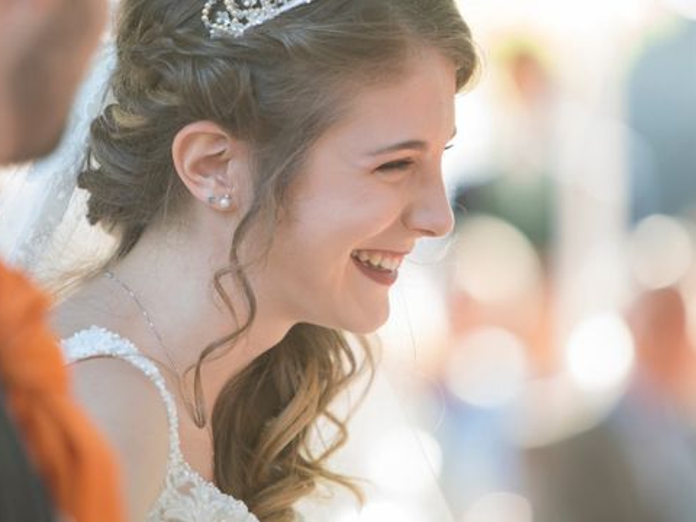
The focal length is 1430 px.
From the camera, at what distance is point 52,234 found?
2.42 meters

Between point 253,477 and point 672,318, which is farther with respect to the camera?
point 672,318

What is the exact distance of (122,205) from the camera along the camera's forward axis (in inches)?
89.0

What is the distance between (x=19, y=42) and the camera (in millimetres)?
1072

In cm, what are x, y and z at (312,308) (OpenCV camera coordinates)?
(-5, 7, 218)

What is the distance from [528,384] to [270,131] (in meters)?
3.40

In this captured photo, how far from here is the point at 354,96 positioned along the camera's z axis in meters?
2.12

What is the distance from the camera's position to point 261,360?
2.49 meters

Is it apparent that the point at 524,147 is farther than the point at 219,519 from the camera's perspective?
Yes

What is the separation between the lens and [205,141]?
214 cm

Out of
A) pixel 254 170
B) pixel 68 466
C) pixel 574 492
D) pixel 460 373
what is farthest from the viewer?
pixel 460 373

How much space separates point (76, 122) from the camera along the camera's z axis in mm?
2400

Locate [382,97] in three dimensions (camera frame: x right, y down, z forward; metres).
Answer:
(0.05, -0.24, 2.13)

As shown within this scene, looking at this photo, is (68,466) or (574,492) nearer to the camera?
(68,466)

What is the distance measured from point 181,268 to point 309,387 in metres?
0.43

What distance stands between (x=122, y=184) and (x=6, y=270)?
1066 millimetres

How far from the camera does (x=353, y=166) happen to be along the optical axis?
2.12 m

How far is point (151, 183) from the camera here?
222cm

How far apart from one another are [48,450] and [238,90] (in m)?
1.06

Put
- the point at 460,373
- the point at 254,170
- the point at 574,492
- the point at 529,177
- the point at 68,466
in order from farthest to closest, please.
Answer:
the point at 529,177
the point at 460,373
the point at 574,492
the point at 254,170
the point at 68,466

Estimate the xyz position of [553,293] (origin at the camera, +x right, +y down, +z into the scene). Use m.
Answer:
(1.02, 0.16, 7.08)

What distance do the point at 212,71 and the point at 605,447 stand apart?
2244mm

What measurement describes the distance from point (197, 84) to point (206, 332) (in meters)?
0.38
